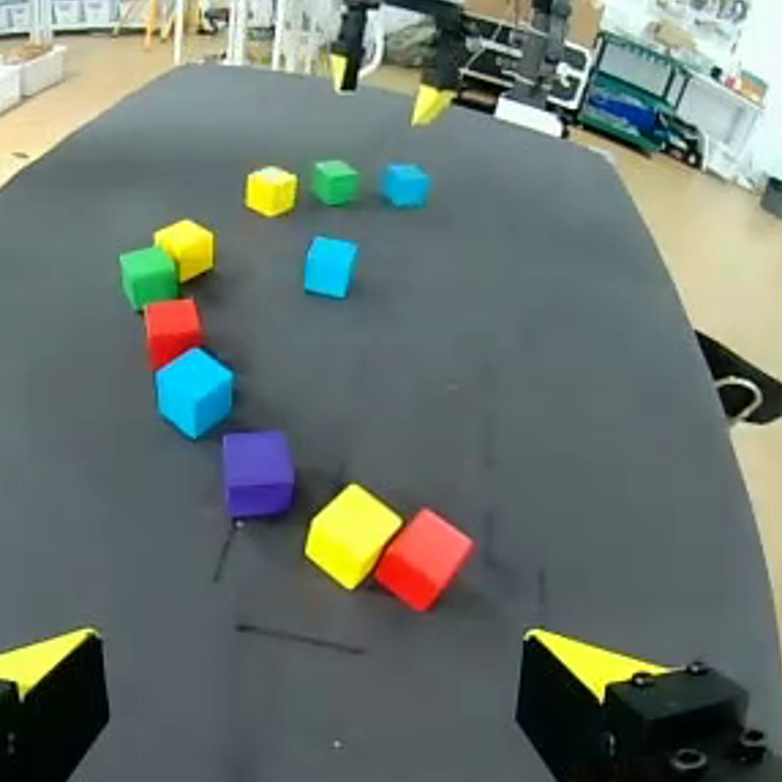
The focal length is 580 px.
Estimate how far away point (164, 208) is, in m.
0.451
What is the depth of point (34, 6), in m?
2.818
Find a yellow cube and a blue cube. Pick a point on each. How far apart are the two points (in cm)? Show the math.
Yellow cube: pixel (355, 527), depth: about 25.0 cm
Blue cube: pixel (192, 382), depth: about 29.0 cm
Gap across the image: about 10.7 cm
Depth gap = 29.0 - 25.0 = 4.0 cm
Distance = sqrt(gap across the image^2 + depth gap^2) = sqrt(10.7^2 + 4.0^2) = 11.4 cm
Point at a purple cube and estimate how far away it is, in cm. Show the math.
Position in the image: (257, 456)
Edge pixels: (260, 434), (260, 516)
Apparent size = 516 - 434 = 82 px
Actual size: about 3.9 cm
Depth = focal length * actual size / apparent size = 580 * 3.9 / 82 = 27.6 cm
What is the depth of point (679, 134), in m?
3.216
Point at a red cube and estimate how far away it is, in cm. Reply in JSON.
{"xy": [415, 568], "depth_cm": 24.3}
